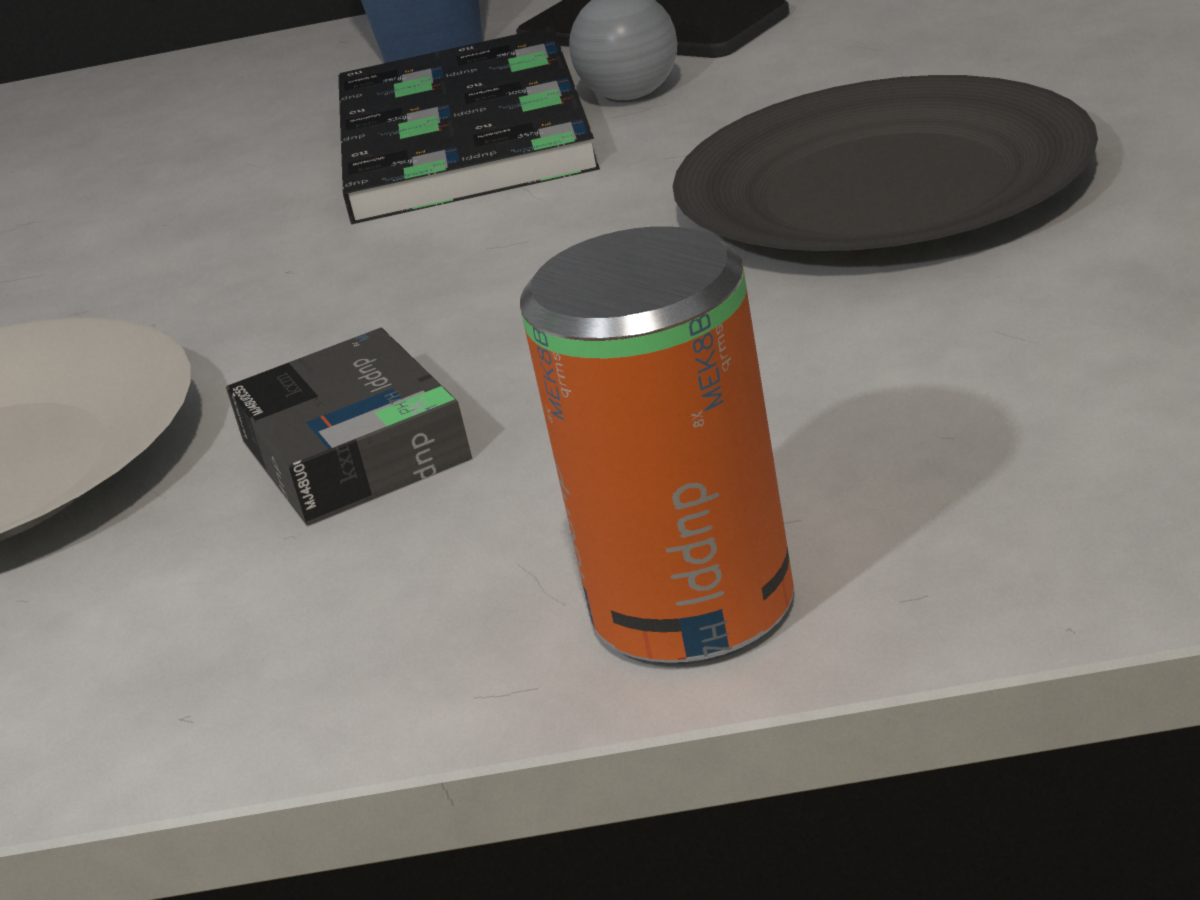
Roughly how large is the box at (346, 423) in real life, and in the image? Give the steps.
Real span ≈ 7.8 cm
Opposite edges: (257, 459), (441, 385)
Span in pixels = √((441 - 257)² + (459 - 385)²) = 198 px
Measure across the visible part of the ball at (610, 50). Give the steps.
Real span ≈ 5.5 cm
Opposite edges: (570, 50), (676, 50)
Span in pixels = 676 - 570 = 106 px
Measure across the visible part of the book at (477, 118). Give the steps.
Real span ≈ 12.5 cm
Opposite edges: (341, 149), (578, 97)
Span in pixels = √((578 - 341)² + (149 - 97)²) = 243 px
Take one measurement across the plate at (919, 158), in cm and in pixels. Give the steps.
Real span ≈ 18.7 cm
Opposite edges: (673, 189), (1097, 136)
Span in pixels = √((1097 - 673)² + (189 - 136)²) = 427 px
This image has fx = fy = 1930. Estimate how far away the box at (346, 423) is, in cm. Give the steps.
Depth = focal length · real span / span in pixels = 1930 · 7.8 / 198 = 76.0 cm
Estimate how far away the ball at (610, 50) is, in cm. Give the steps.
Depth = focal length · real span / span in pixels = 1930 · 5.5 / 106 = 100.1 cm
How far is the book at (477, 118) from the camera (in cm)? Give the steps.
Depth = focal length · real span / span in pixels = 1930 · 12.5 / 243 = 99.3 cm
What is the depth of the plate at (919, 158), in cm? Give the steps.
Depth = focal length · real span / span in pixels = 1930 · 18.7 / 427 = 84.5 cm
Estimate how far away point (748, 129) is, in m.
0.920
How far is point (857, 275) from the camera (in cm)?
80.1
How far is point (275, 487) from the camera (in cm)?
73.7
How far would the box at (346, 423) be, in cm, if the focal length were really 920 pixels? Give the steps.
Depth = focal length · real span / span in pixels = 920 · 7.8 / 198 = 36.2 cm
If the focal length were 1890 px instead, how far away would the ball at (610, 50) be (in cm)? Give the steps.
Depth = focal length · real span / span in pixels = 1890 · 5.5 / 106 = 98.1 cm
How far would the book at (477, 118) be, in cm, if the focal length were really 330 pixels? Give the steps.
Depth = focal length · real span / span in pixels = 330 · 12.5 / 243 = 17.0 cm
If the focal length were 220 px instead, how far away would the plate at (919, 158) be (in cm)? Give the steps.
Depth = focal length · real span / span in pixels = 220 · 18.7 / 427 = 9.6 cm
